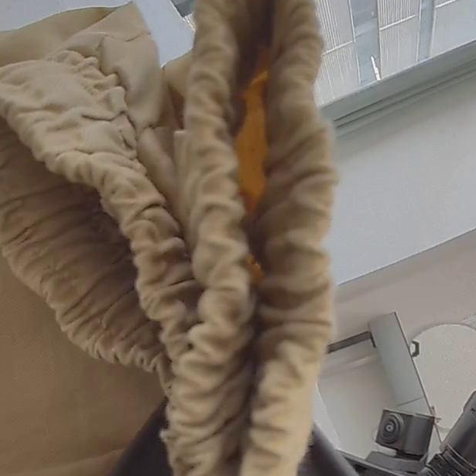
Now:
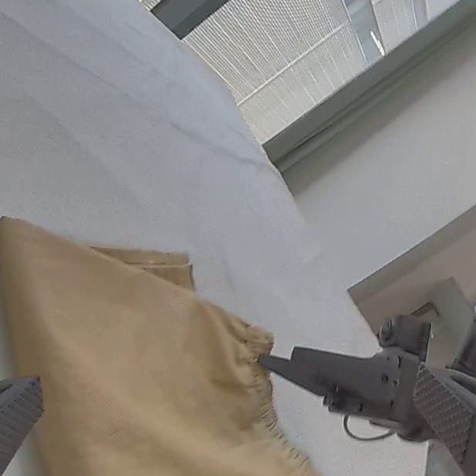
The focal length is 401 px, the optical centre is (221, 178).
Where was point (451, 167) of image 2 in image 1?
[419, 206]
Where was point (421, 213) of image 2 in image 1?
[379, 244]
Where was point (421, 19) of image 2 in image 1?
[423, 55]
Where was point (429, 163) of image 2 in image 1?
[398, 197]
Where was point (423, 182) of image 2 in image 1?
[388, 214]
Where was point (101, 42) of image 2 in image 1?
out of view
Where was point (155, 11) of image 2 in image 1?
out of view
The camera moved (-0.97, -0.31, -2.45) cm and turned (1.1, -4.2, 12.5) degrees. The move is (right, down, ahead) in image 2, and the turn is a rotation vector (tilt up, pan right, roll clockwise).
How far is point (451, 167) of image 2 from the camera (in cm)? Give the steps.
In image 1: (419, 206)
Lens distortion: too large to triangulate
Estimated depth ≈ 184.4 cm
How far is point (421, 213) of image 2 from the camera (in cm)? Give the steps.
In image 1: (379, 244)
Lens distortion: too large to triangulate
Estimated depth ≈ 187.2 cm
